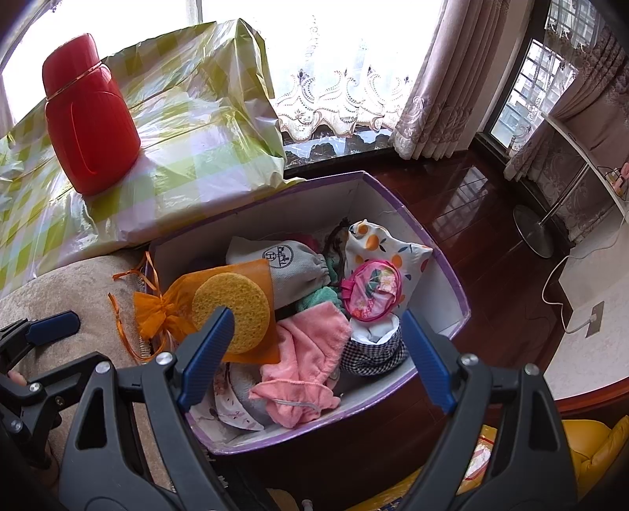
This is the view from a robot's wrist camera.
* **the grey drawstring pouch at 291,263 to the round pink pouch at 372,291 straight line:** 9.4 centimeters
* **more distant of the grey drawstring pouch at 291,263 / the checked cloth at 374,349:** the grey drawstring pouch
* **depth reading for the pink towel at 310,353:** 21.9 centimeters
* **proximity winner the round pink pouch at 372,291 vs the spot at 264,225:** the round pink pouch at 372,291
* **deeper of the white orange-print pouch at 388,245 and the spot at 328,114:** the spot at 328,114
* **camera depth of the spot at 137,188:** 24.1 centimeters
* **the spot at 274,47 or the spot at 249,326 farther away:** the spot at 274,47
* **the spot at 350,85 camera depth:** 87.0 centimeters
